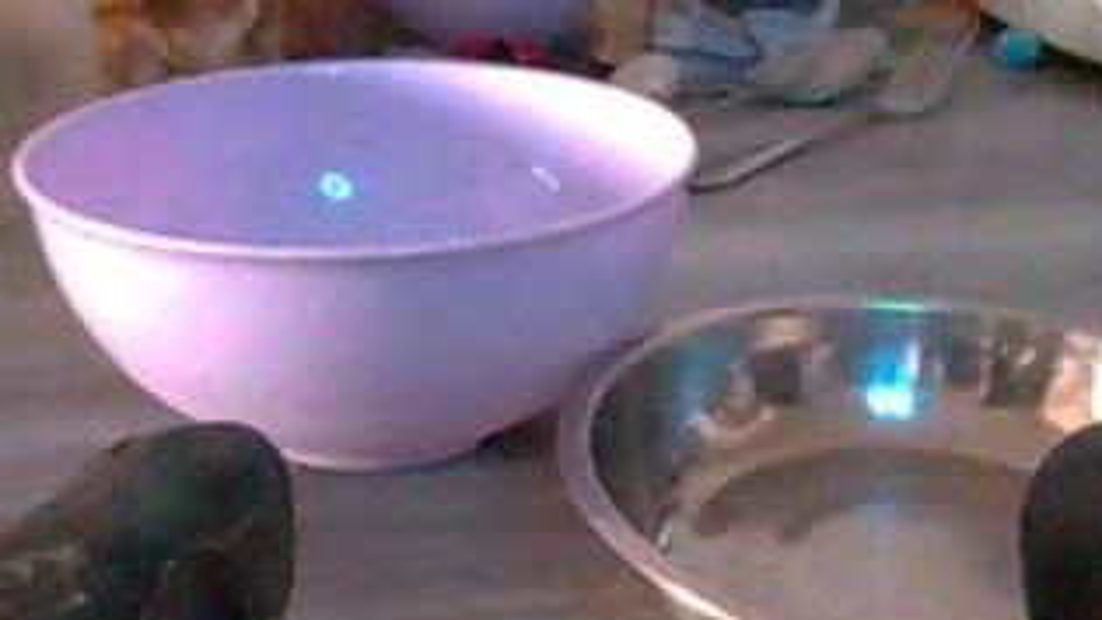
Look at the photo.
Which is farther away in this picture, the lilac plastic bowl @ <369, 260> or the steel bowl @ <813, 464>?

the steel bowl

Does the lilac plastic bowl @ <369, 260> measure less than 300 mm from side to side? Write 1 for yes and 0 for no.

1

